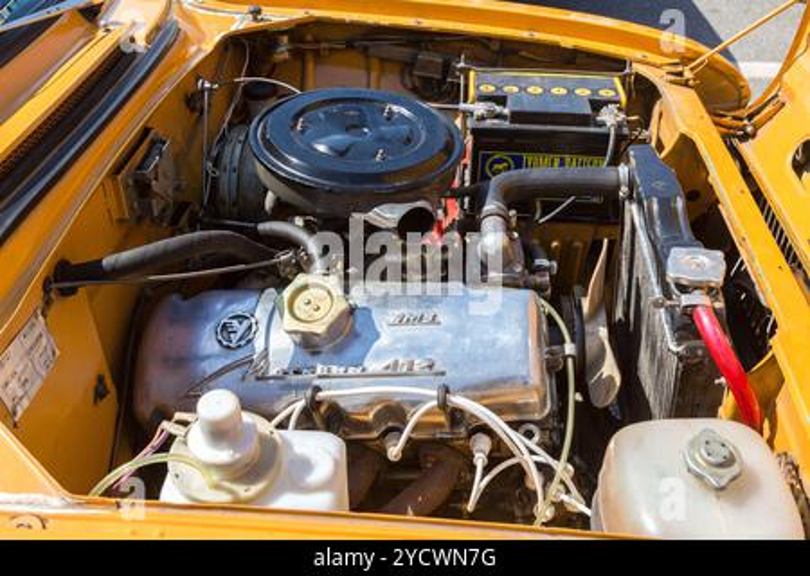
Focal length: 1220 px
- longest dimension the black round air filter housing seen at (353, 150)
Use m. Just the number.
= 0.25
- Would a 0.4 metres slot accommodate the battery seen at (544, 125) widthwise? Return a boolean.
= true
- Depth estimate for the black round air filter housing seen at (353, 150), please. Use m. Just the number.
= 1.46
